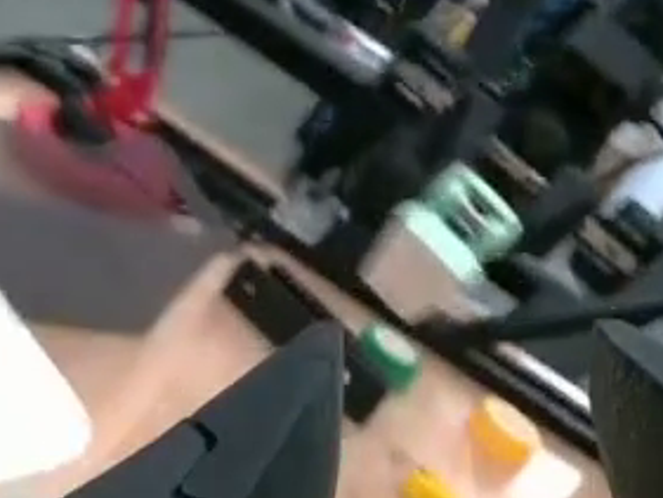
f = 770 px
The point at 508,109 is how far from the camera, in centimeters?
41.2 centimeters from the camera.
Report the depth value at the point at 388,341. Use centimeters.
It's roughly 66.7 centimeters from the lens.
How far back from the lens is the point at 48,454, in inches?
Depth: 10.6 inches.
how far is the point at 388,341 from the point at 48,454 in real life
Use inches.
Roughly 16.7 inches.
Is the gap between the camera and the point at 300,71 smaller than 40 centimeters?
no
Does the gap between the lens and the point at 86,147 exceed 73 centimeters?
no
